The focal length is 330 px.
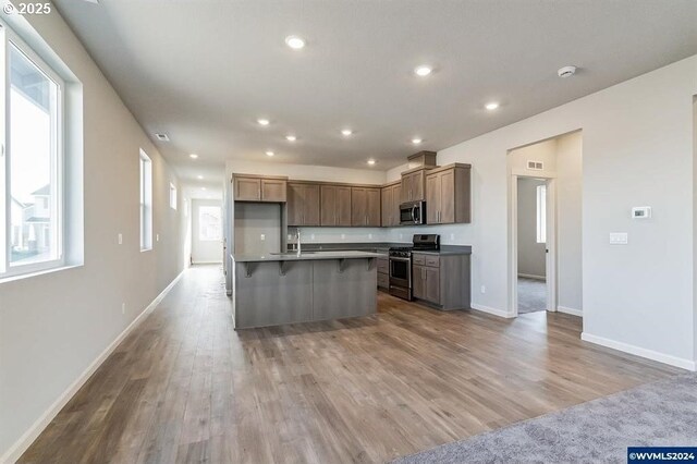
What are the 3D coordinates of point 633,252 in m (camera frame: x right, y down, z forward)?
(2.90, 0.21, 3.39)

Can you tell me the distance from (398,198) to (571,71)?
13.6 feet

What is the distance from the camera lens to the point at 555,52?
9.43ft

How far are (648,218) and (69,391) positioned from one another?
5233mm

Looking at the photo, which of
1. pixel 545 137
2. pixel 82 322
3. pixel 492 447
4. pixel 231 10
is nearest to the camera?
pixel 492 447

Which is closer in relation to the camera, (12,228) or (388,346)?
(12,228)

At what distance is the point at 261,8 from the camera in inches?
90.3

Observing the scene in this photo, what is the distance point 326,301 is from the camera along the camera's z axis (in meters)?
4.78

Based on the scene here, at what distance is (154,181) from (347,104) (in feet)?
13.0

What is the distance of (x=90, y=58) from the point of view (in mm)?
2938

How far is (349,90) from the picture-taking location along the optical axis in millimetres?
3646

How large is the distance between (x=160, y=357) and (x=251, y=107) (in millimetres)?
2963

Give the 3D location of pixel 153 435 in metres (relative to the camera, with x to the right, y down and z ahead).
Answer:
(-1.19, 1.23, 2.03)

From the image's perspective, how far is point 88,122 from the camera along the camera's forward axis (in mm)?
2896

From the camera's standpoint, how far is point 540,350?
3.53 meters

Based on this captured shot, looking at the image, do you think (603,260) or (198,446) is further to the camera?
(603,260)

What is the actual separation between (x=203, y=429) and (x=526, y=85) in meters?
4.19

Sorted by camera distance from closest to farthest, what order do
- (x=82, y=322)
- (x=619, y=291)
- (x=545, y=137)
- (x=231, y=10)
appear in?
(x=231, y=10)
(x=82, y=322)
(x=619, y=291)
(x=545, y=137)

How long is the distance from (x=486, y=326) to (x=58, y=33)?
5.17 meters

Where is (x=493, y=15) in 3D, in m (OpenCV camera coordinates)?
(1.04, -1.54, 2.37)

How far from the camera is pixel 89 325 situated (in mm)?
2902

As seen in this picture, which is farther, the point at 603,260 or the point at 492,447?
the point at 603,260

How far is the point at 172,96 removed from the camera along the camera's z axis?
12.4ft
